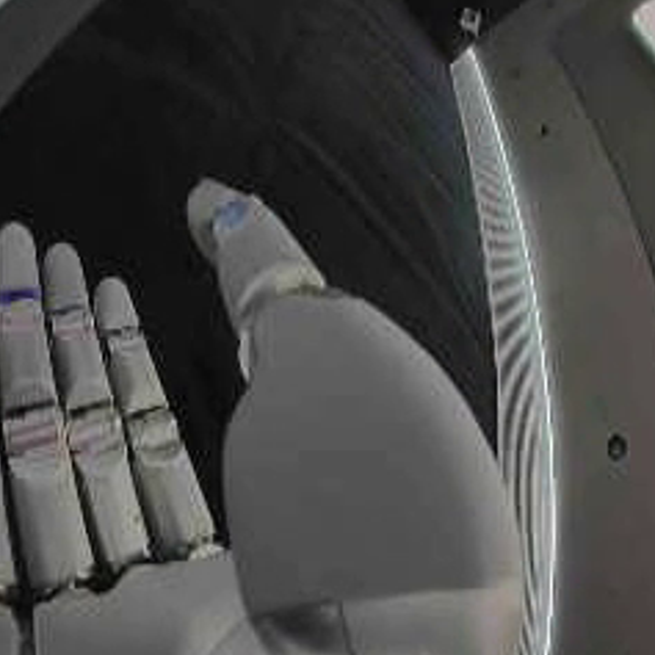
Of the two, the spot at pixel [131, 103] and the spot at pixel [344, 117], the one nearest the camera is the spot at pixel [131, 103].
Of the two, the spot at pixel [64, 17] and the spot at pixel [374, 153], the one nearest the camera is the spot at pixel [64, 17].
Of the two, the spot at pixel [313, 31] and the spot at pixel [355, 269], the one nearest the camera is the spot at pixel [355, 269].
The z-distance from the camera to the spot at pixel [498, 399] is 1.66 meters.
